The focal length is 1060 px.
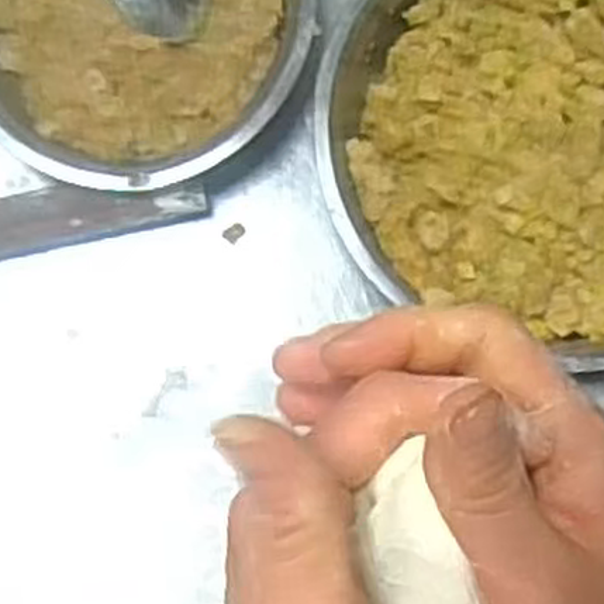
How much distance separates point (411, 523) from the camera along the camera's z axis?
9.08 inches

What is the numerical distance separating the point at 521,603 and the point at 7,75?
16.07 inches

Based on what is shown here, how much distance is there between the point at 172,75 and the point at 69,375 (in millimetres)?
156

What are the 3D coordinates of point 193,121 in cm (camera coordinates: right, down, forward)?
(-5.4, -8.8, 52.9)

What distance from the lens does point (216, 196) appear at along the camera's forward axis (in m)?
0.538

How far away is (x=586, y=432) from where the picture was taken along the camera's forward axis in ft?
0.789

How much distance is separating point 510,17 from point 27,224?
254 mm

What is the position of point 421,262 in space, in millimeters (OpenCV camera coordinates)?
(55, -18, 495)

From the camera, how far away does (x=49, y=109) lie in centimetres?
52.6

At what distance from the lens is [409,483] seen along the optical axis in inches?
9.11

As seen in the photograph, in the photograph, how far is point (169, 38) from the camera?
1.724ft

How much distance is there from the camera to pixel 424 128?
0.520 metres

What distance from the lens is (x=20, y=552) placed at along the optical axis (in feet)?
1.693

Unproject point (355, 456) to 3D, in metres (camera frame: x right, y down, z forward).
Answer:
(0.012, 0.035, 0.236)

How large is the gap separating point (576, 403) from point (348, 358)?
53 mm

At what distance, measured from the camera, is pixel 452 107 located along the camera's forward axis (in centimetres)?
52.4
